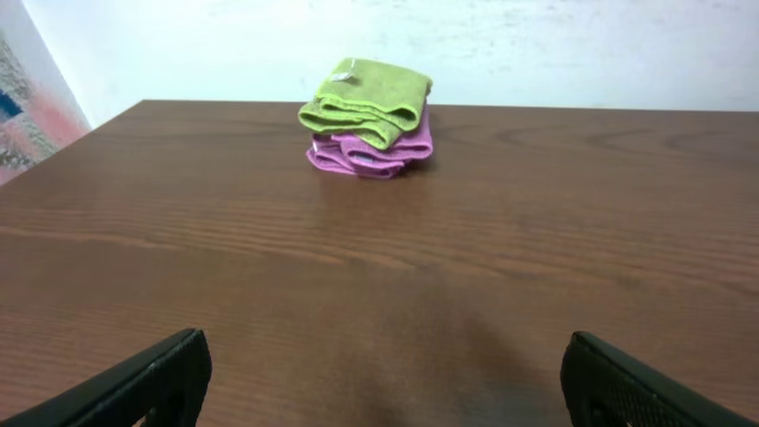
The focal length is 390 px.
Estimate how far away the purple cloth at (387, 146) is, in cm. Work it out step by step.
Physical span ≈ 13.7 cm
Endpoints: (315, 165), (431, 136)
Span in pixels = sqrt((431 - 315)^2 + (165 - 136)^2) = 120 px
Depth = focal length * physical span / span in pixels = 390 * 13.7 / 120 = 44.5 cm
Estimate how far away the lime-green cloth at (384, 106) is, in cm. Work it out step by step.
Physical span ≈ 11.4 cm
Endpoints: (318, 89), (420, 116)
Span in pixels = sqrt((420 - 318)^2 + (116 - 89)^2) = 106 px
Depth = focal length * physical span / span in pixels = 390 * 11.4 / 106 = 41.9 cm
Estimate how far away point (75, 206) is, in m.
0.423
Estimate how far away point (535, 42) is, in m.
0.543
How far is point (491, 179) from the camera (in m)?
0.427
